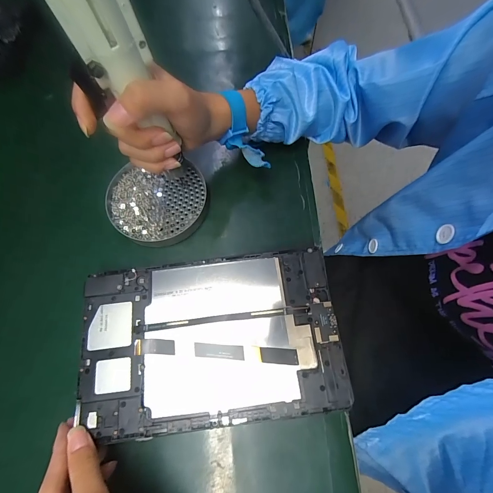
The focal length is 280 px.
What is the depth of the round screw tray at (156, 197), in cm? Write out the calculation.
Opposite edges: (104, 202), (207, 202)
Actual size ≈ 12.0 cm
Apparent size = 207 − 104 = 103 px
Distance = focal length × actual size / apparent size = 280 × 12.0 / 103 = 32.6 cm
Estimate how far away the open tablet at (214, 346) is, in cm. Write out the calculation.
Opposite edges: (80, 362), (337, 326)
Actual size ≈ 24.3 cm
Apparent size = √((337 − 80)² + (362 − 326)²) = 260 px
Distance = focal length × actual size / apparent size = 280 × 24.3 / 260 = 26.2 cm
